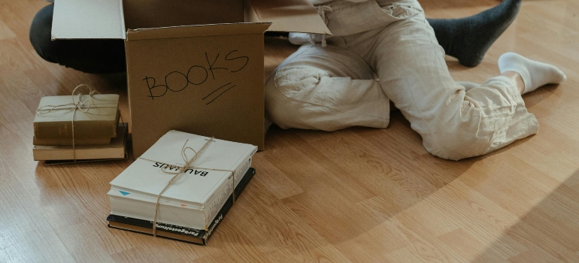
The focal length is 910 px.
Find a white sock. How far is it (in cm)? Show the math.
Position in the image: (531, 71)
Edges: (498, 60), (562, 81)
Apparent size = √((562 − 498)² + (81 − 60)²) = 67 px
Actual size ≈ 20.2 cm
Depth = focal length × actual size ÷ apparent size = 910 × 20.2 ÷ 67 = 274.4 cm
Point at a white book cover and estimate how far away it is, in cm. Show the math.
Position in the image: (192, 176)
Edges: (110, 182), (256, 150)
Apparent size = √((256 − 110)² + (182 − 150)²) = 149 px
Actual size ≈ 34.9 cm
Depth = focal length × actual size ÷ apparent size = 910 × 34.9 ÷ 149 = 213.1 cm
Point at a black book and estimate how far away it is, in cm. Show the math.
Position in the image: (177, 229)
Edges: (108, 226), (253, 176)
Apparent size = √((253 − 108)² + (226 − 176)²) = 153 px
Actual size ≈ 34.3 cm
Depth = focal length × actual size ÷ apparent size = 910 × 34.3 ÷ 153 = 204.0 cm
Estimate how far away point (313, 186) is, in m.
2.25
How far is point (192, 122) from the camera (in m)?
2.30
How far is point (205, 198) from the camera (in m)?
2.01
